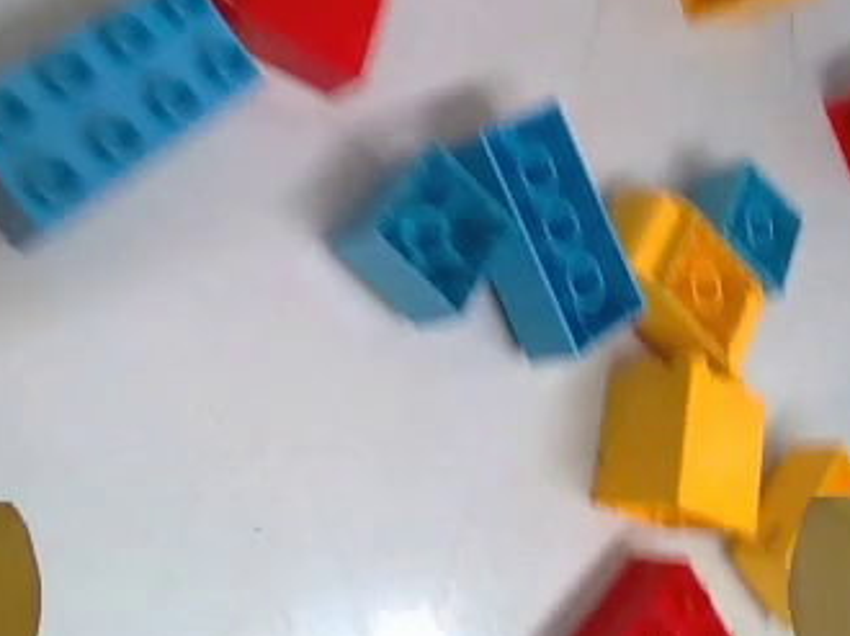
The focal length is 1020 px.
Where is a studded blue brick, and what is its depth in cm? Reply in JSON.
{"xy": [70, 119], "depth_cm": 20.4}
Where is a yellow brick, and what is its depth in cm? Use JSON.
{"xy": [683, 441], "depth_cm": 26.5}
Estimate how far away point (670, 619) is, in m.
0.264
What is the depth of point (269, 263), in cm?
24.3
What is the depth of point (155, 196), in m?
0.231
